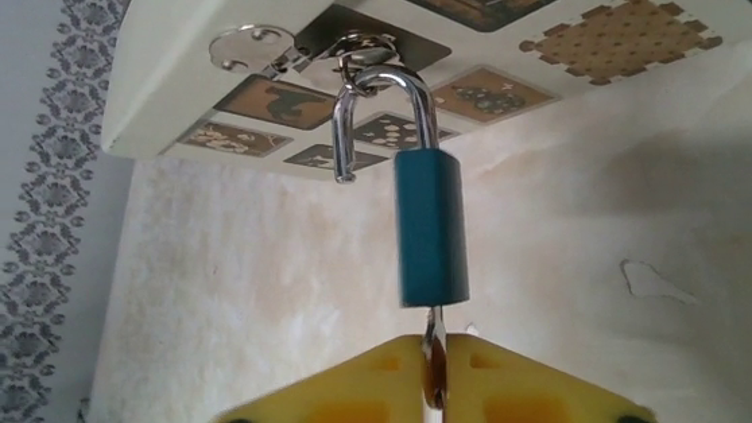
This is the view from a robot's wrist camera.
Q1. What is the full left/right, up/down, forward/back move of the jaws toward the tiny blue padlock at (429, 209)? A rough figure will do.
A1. 0 in to the left, 1 in up, 0 in forward

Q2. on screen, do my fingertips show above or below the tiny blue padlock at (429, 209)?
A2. below

